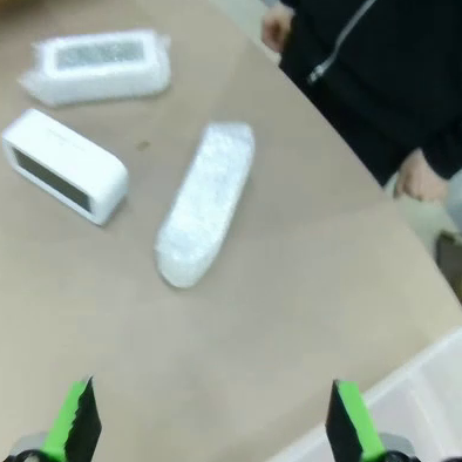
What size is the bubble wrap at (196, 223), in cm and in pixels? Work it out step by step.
True size: about 18.2 cm
Opposite edges: (169, 283), (242, 123)
Apparent size = sqrt((242 - 169)^2 + (283 - 123)^2) = 176 px
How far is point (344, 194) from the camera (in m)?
0.503
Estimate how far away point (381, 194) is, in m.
0.511
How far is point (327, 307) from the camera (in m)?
0.454
